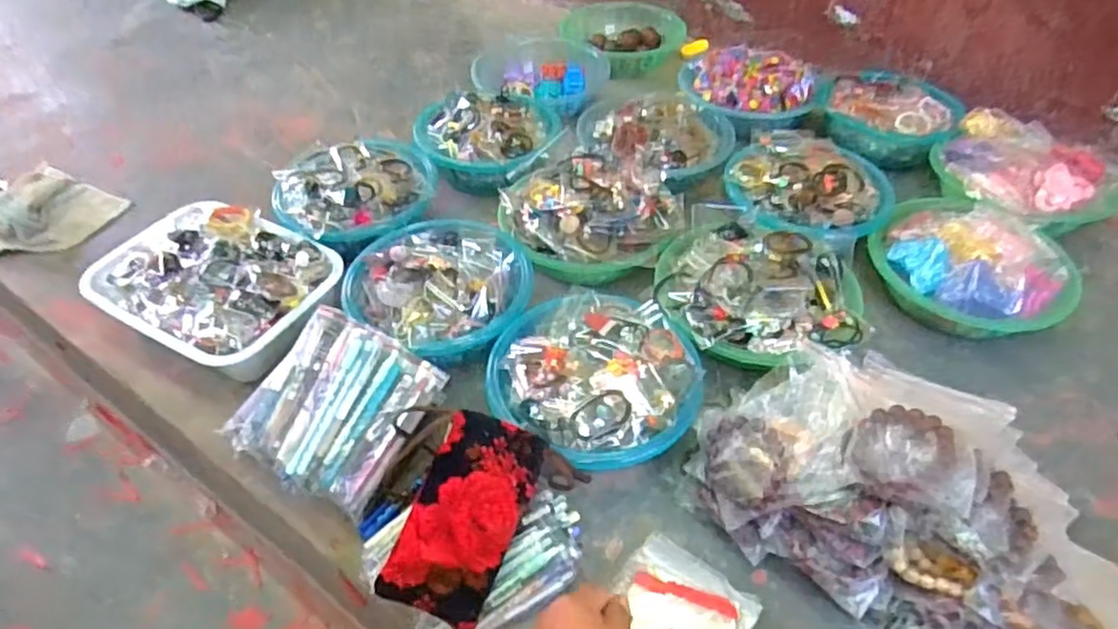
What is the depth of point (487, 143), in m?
1.052
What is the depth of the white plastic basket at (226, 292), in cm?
87.1
